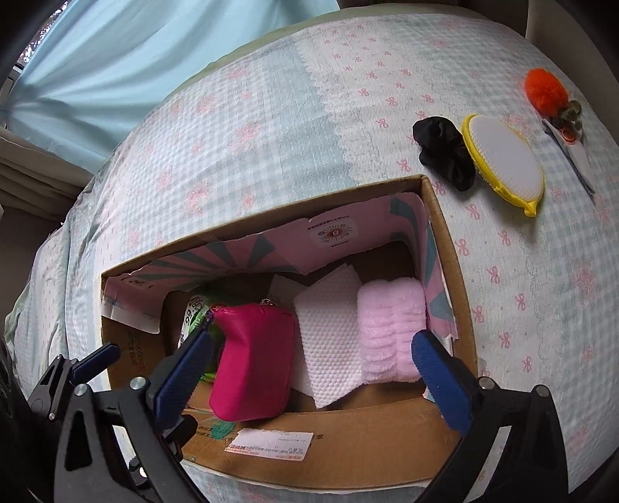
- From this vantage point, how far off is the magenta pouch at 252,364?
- About 0.162 metres
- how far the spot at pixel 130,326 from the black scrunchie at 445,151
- About 0.377 metres
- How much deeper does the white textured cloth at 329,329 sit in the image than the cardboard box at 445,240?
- About 0.094 metres
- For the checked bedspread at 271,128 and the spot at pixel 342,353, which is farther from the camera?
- The checked bedspread at 271,128
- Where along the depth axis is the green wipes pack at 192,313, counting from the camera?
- About 0.205 metres
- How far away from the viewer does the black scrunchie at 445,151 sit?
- About 0.171 metres
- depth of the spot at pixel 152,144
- About 0.388 metres
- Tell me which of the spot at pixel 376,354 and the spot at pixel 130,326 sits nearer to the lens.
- The spot at pixel 376,354
